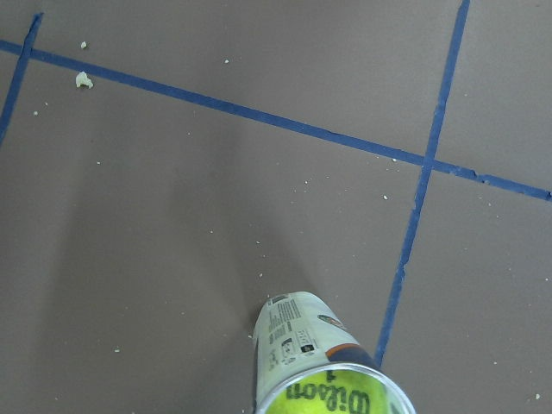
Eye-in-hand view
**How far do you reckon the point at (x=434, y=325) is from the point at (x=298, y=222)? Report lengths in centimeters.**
around 16.4cm

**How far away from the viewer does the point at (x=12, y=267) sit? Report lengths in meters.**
around 0.374m

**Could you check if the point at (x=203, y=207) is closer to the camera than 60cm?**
yes

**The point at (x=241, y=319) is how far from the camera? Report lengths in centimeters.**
around 37.9cm

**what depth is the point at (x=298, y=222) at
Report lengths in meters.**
around 0.383m

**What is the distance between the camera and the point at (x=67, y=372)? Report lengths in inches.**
around 14.7in

